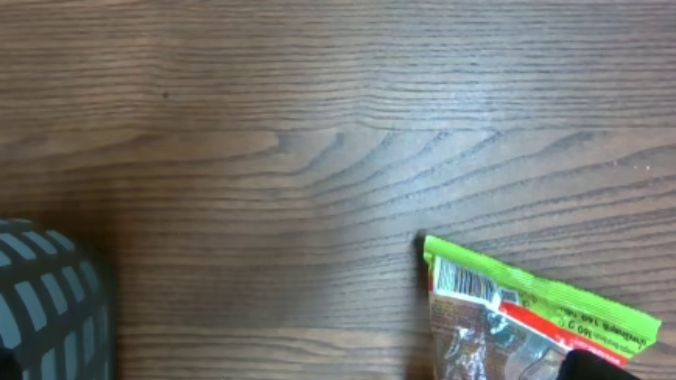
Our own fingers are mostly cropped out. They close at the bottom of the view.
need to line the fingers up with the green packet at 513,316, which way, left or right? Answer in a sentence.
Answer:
With the gripper as reference, the green packet at 513,316 sits to the right.
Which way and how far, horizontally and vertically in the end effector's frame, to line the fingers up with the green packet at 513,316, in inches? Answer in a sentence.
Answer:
The sideways and vertical offset from the gripper's axis to the green packet at 513,316 is 5 in to the right and 4 in down.
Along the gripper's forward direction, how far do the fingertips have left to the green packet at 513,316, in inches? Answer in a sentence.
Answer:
To be level with the green packet at 513,316, the gripper must still advance 6 in.
